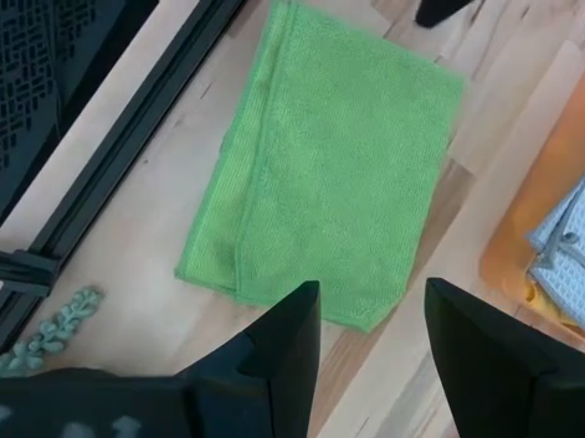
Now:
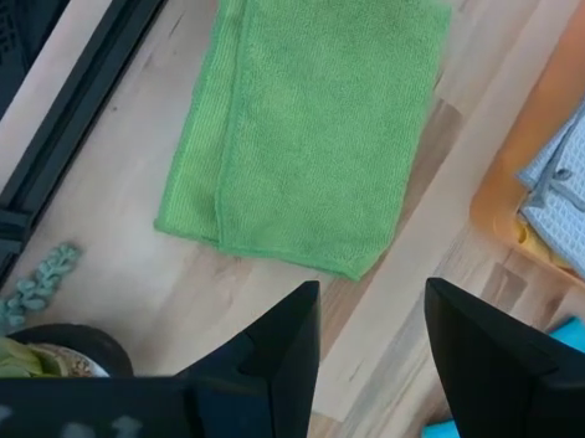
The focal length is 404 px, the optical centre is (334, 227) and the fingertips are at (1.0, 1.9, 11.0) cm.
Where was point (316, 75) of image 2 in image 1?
[335, 136]
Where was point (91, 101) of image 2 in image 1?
[125, 155]
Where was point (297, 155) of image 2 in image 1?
[315, 210]
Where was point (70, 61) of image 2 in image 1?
[109, 121]
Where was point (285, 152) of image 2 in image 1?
[304, 207]
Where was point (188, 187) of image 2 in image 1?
[209, 238]
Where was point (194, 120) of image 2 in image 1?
[219, 175]
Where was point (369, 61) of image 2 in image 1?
[386, 124]
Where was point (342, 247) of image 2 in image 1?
[355, 300]
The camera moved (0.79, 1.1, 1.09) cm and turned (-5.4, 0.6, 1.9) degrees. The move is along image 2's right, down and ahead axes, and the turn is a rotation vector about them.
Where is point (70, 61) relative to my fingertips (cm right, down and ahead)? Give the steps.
Same point in image 1: (109, 121)
Lens distortion: small
Without the rotation = (109, 121) rotated by (5.4, -0.6, -1.9) degrees = (93, 86)
Parallax in y = 86 - 61 = 25 px
Pixels from centre = 86 - 227 = -141 px
Depth = (focal length × move down - pixels from centre × move ahead) / parallax = (404 × 1.1 - (-141) × 1.09) / 25 = (444.4 - (-153.69)) / 25 = 598.09 / 25 = 23.9 cm
Right of the camera ≈ -15.9 cm
Down from the camera ≈ -10.0 cm
Offset = (right, down, depth) - fingertips = (-15.9, -10.0, 23.9) - (1.0, 1.9, 11.0) = (-16.9, -11.9, 12.9) cm
Would closing now pinch that exact spot? no
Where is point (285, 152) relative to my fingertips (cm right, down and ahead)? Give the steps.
Same point in image 1: (304, 207)
Lens distortion: small
Without the rotation = (304, 207) rotated by (5.4, -0.6, -1.9) degrees = (298, 170)
Parallax in y = 170 - 152 = 18 px
Pixels from centre = 170 - 227 = -57 px
Depth = (focal length × move down - pixels from centre × move ahead) / parallax = (404 × 1.1 - (-57) × 1.09) / 18 = (444.4 - (-62.13)) / 18 = 506.53 / 18 = 28.1 cm
Right of the camera = (x - centre x) × depth / focal length = (285 - 334) × 28.1 / 404 = -3.4 cm
Down from the camera = (y - centre y) × depth / focal length = (152 - 227) × 28.1 / 404 = -5.2 cm
Offset = (right, down, depth) - fingertips = (-3.4, -5.2, 28.1) - (1.0, 1.9, 11.0) = (-4.4, -7.1, 17.1) cm
Would closing now pinch that exact spot? no
